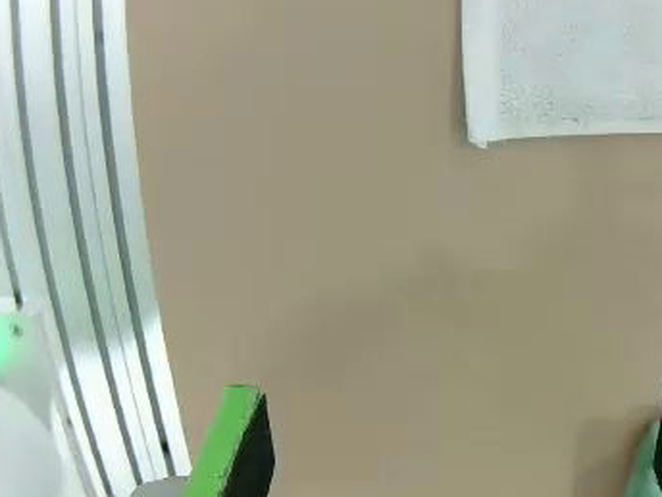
Q: Which is closest to the camera between the point at (241,104) and the point at (381,382)?
A: The point at (241,104).
Q: What's the distance from my viewpoint to the point at (641,399)? Roughly is fine.
A: It's roughly 36 cm from the lens.
Q: Camera-wise, the point at (272,162) or the point at (237,417), which is closer?
A: The point at (237,417) sits closer.
Q: For this image, determine the depth of the point at (560,133). Roughly is fine.
A: The depth is 31 cm.
Q: Find the depth of the point at (439,403). Roughly is fine.
A: Close to 36 cm.
